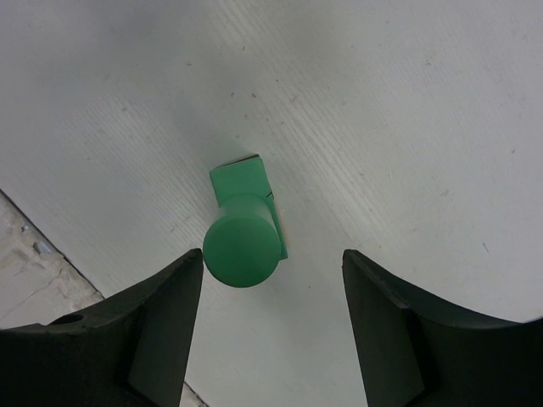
The green cylinder closer than 48 mm to the fingertips?
[A] Yes
[B] No
=> [A]
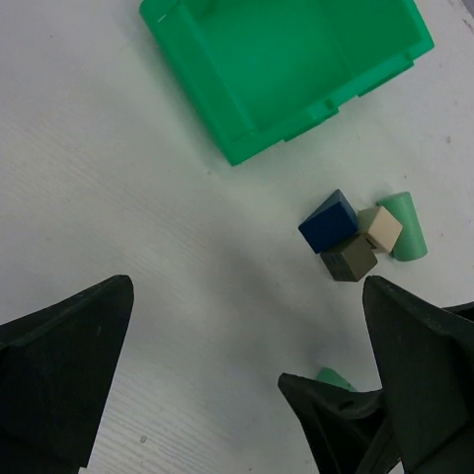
The beige block seen at (x=380, y=227) closer than 300 mm to the fingertips?
[A] No
[B] Yes
=> [B]
